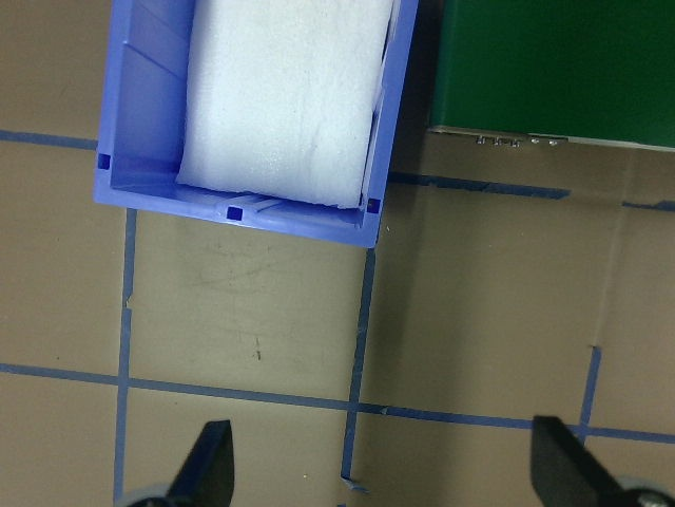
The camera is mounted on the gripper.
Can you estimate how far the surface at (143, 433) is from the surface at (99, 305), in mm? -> 145 mm.
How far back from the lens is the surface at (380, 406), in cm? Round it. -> 52 cm.
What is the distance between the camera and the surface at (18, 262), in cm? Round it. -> 49 cm.
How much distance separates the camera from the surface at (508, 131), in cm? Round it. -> 40 cm.
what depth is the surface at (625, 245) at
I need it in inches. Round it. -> 19 in.
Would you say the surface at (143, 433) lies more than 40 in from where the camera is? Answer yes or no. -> No.
